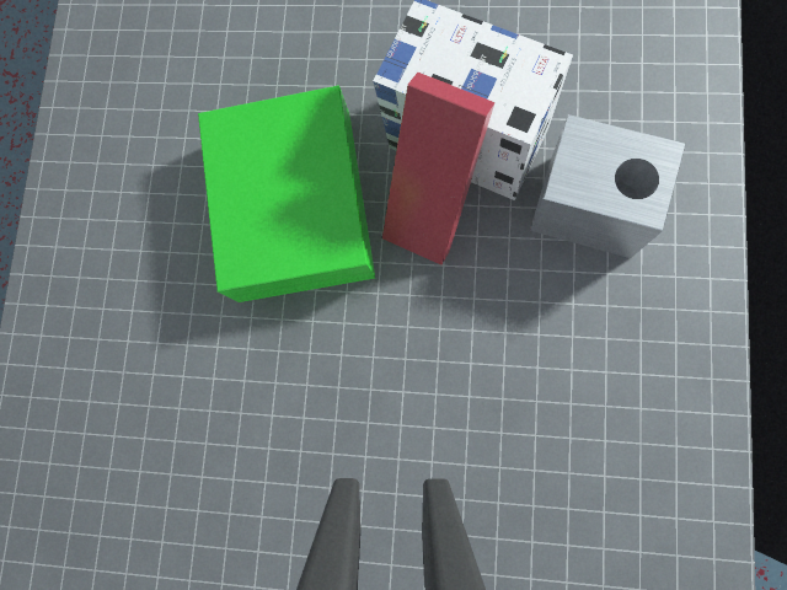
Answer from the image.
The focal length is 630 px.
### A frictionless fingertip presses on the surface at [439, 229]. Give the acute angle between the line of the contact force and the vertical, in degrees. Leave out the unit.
61

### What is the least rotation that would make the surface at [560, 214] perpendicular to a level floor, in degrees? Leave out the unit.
0

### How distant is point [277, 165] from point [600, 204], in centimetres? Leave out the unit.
21.7

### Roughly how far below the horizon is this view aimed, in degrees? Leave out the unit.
78

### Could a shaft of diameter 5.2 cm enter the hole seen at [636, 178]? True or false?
False

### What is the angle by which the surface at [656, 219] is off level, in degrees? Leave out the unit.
0

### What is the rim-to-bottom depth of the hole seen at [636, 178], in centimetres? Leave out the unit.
4.3

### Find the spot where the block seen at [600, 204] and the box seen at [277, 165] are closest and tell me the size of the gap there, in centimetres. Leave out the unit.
11.7

